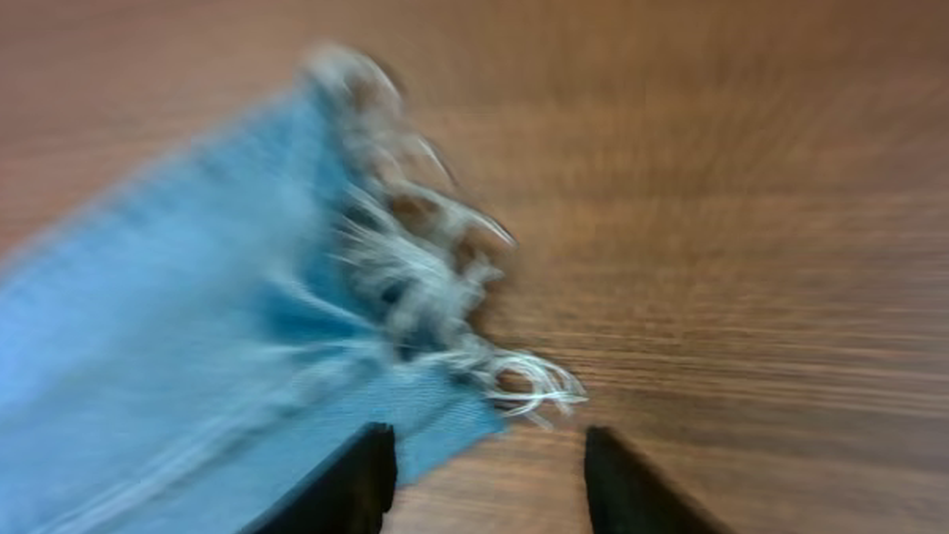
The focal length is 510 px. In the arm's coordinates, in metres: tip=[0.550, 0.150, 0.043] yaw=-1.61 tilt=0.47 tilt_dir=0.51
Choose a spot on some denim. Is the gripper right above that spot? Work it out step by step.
Denim: pixel (183, 383)
Going straight down, the gripper lands at: (537, 378)
Gap right in the picture ≈ -0.130 m
Gap up in the picture ≈ -0.012 m
Picture right, in the arm's axes = (cos(yaw), sin(yaw)) = (cos(-1.61), sin(-1.61)) = (-0.039, -0.999)
Picture up, in the arm's axes = (-sin(yaw), cos(yaw)) = (0.999, -0.039)
Move = gap right · picture right + gap up · picture up = -0.130 · (-0.039, -0.999) + (-0.012) · (0.999, -0.039) = (-0.007, 0.130) m
New position = tip + move = (0.550, 0.150) + (-0.007, 0.130) = (0.543, 0.280) m
Length of the move = √((-0.007)² + 0.130²) = 0.130 m
Lined up (within 0.02 m)? 0.130 ≥ 0.02, so no
